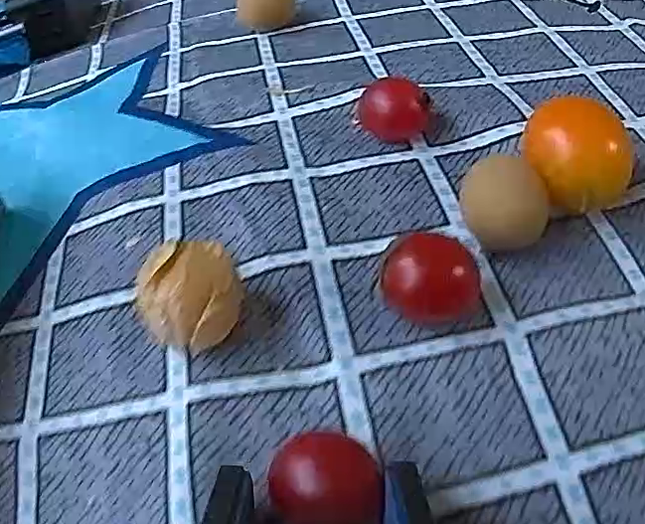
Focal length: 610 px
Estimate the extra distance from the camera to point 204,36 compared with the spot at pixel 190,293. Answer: 14.6 cm behind.
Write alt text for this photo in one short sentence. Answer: Small round items in red, orange and tan are scattered on a grey checked cloth near a gripper.
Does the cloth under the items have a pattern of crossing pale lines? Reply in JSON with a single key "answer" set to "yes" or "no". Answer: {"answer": "yes"}
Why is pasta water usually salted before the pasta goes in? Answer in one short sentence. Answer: Salting the water seasons the pasta as it cooks.
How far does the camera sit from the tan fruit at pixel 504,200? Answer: Around 15.7 cm.
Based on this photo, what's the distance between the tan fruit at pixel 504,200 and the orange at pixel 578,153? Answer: About 2.8 cm.
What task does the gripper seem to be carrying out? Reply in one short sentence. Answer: It seems to be picking up a small round red item from a cloth-covered surface.
